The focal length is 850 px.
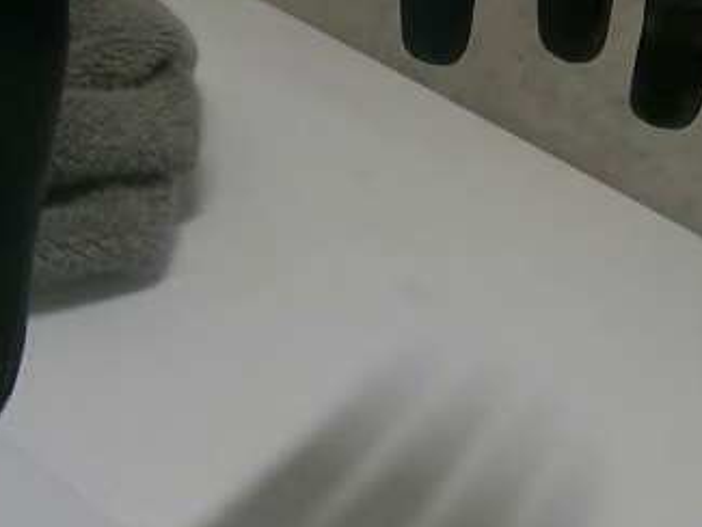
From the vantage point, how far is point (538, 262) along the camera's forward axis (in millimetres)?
515

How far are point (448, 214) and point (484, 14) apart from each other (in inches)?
9.58

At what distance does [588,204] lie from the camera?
620mm

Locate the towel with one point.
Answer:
[119,147]

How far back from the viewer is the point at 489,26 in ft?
2.270

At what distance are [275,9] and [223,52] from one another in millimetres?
159

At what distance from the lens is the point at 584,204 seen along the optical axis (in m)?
0.617

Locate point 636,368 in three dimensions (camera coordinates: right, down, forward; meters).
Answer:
(0.155, 0.057, 0.452)

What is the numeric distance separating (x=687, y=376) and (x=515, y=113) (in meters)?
0.307

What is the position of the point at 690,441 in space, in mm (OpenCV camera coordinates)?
(172, 90, 415)

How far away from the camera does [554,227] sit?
56.2 centimetres

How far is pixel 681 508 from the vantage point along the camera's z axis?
0.372m

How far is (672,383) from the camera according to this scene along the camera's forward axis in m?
0.452

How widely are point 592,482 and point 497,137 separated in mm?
360

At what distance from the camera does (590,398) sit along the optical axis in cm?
41.7
